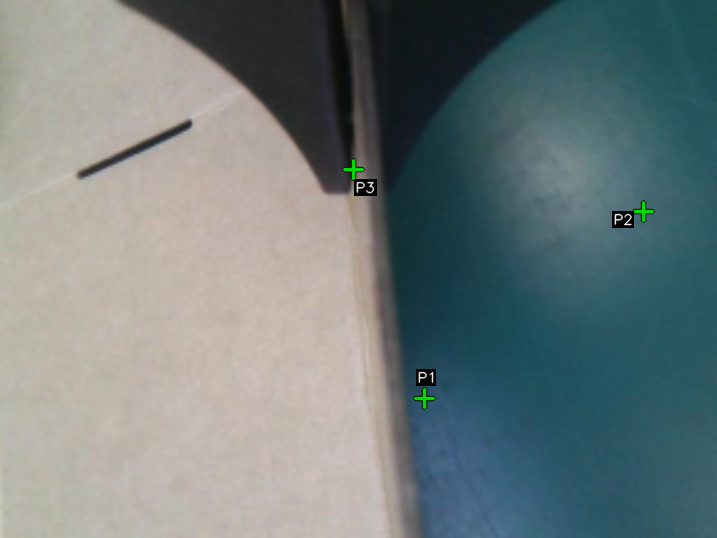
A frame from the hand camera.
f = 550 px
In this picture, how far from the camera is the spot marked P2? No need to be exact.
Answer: about 23 cm
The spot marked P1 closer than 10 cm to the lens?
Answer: no
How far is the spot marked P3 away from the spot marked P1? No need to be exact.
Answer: about 14 cm
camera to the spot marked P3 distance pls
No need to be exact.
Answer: about 11 cm
